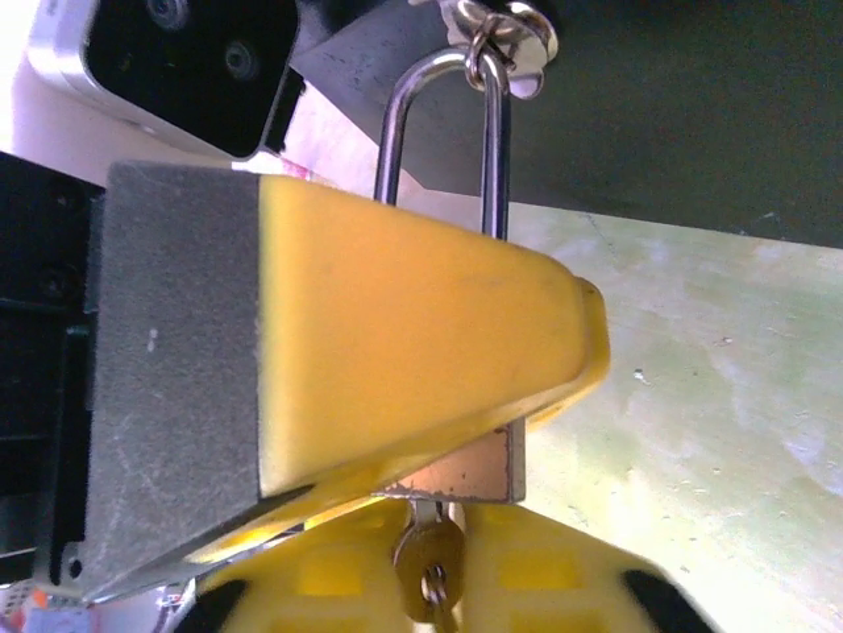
Query: Is the straight-line distance from the robot's fingertips to the padlock located at column 464, row 472 more than 17 millimetres?
a) Yes
b) No
Result: a) Yes
Query: Picture-wise, does getting the key located at column 431, row 570 to the padlock located at column 464, row 472 require moving it down or up?
a) up
b) down
Result: a) up
